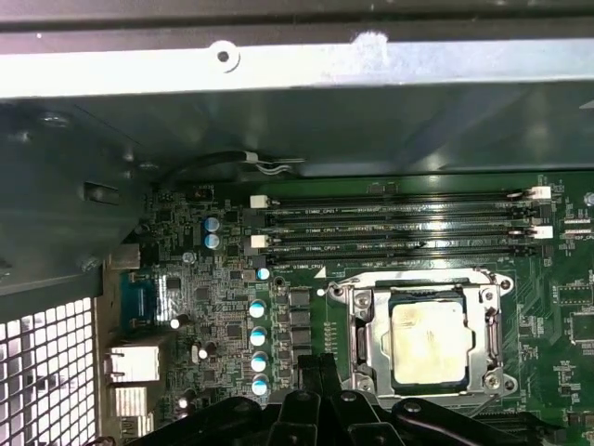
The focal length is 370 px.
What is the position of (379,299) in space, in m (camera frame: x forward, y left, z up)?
(0.197, -0.045, -0.039)

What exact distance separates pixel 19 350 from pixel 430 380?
185 millimetres

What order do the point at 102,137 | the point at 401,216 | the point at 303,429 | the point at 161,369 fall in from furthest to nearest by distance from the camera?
1. the point at 401,216
2. the point at 161,369
3. the point at 102,137
4. the point at 303,429

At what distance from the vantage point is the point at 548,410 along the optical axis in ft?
0.669

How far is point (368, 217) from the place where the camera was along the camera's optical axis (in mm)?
204

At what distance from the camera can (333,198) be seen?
0.205 m

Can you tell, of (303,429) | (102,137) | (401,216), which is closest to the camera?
(303,429)

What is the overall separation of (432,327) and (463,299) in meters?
0.023

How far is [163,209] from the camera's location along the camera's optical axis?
0.205 metres

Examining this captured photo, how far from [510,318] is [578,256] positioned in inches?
2.07

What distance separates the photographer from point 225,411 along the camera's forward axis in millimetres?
101

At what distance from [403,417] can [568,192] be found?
17.9 cm

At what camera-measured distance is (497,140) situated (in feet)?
0.457

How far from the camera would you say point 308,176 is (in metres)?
0.203

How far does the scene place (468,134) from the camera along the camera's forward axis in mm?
129

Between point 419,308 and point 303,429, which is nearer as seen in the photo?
point 303,429

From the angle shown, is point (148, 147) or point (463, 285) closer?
point (148, 147)

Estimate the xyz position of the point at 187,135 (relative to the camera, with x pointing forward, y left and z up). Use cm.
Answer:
(12.2, 3.5, 3.0)

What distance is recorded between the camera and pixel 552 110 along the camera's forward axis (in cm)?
10.4

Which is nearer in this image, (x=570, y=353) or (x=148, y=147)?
(x=148, y=147)

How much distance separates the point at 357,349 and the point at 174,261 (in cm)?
11.2

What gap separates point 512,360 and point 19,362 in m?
0.232

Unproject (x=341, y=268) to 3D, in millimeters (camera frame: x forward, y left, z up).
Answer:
(205, -25, -23)
